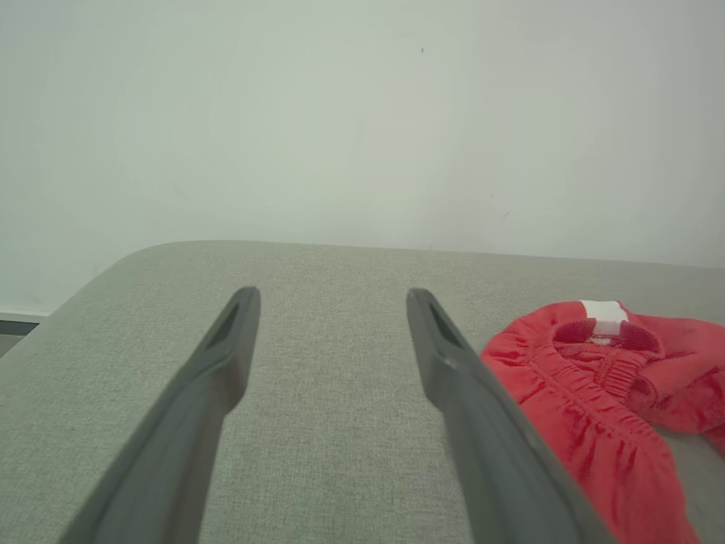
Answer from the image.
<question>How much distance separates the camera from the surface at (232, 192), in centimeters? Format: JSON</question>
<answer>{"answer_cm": 61.2}</answer>
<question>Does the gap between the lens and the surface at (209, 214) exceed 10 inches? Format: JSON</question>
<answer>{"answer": true}</answer>
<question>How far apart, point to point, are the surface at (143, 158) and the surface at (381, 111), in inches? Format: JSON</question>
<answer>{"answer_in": 16.0}</answer>
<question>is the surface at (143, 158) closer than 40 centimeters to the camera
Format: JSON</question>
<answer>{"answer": false}</answer>
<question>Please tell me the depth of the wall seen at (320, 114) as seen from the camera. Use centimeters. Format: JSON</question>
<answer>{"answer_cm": 56.3}</answer>
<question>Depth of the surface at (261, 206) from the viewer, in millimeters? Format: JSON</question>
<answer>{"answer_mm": 627}</answer>
